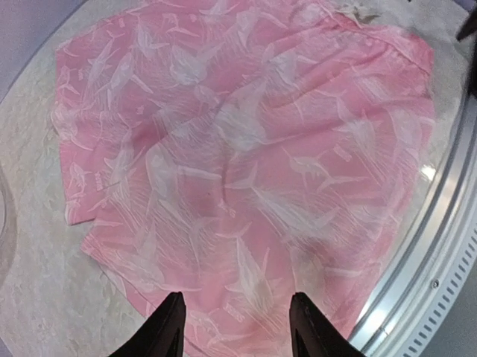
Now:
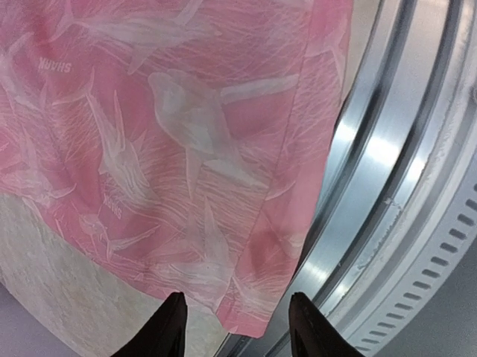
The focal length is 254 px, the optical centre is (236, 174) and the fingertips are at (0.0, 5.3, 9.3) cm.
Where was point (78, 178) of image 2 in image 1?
[205, 286]
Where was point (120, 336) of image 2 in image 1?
out of view
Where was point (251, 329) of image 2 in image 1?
out of view
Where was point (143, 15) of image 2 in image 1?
[299, 211]
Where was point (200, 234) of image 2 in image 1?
[283, 339]
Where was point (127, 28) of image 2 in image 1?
[286, 213]
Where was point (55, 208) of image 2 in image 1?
[155, 296]
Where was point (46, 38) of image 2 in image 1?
[224, 183]
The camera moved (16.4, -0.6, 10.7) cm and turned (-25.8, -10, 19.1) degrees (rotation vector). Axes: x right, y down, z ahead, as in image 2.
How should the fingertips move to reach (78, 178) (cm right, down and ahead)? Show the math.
In image 1: (205, 286)
Lens distortion: too large to triangulate
Depth: about 18.3 cm
Right of the camera: about -13.1 cm
Down from the camera: about 0.3 cm
Offset = (right, down, depth) - fingertips = (-13.1, 0.3, 18.3) - (0.0, 5.3, 9.3) = (-13.1, -5.0, 9.0) cm
Would closing now pinch that exact spot? no
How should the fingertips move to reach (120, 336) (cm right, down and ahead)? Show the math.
In image 1: out of view, so can't triangulate
Depth: about 24.4 cm
Right of the camera: about -14.2 cm
Down from the camera: about 19.8 cm
Offset = (right, down, depth) - fingertips = (-14.2, 19.8, 24.4) - (0.0, 5.3, 9.3) = (-14.2, 14.5, 15.1) cm
Would closing now pinch that exact spot? no
